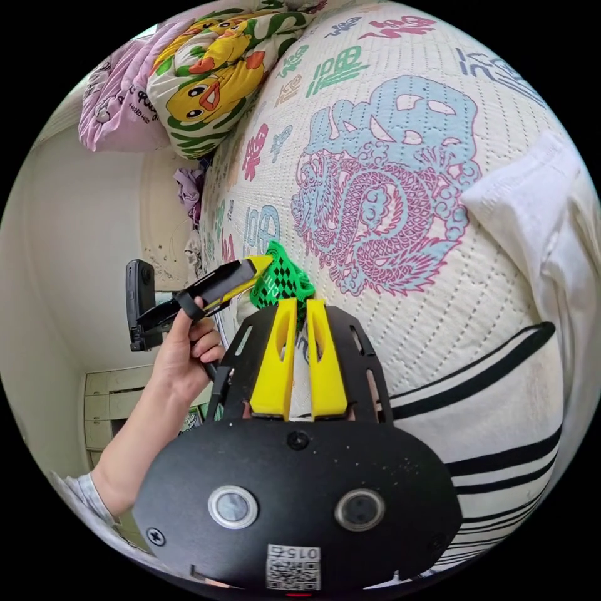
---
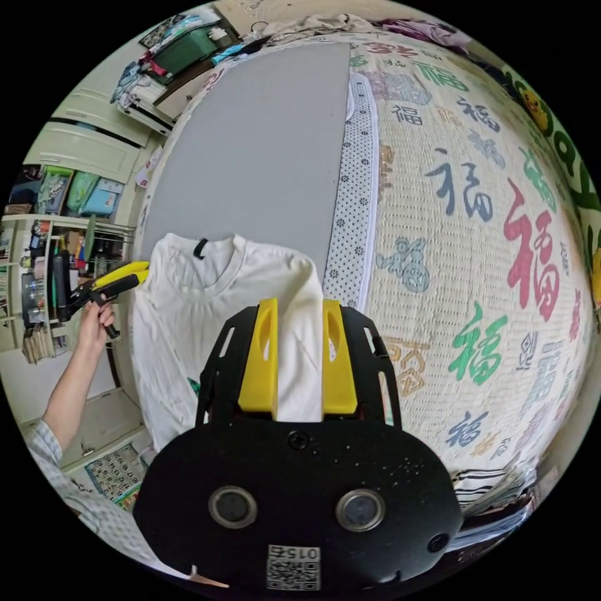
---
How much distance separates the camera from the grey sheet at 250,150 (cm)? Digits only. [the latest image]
21.9
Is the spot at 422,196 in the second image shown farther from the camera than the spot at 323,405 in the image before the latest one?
Yep
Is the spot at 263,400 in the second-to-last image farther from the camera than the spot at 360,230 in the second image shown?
Nope
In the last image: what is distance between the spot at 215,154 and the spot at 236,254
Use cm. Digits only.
23.2
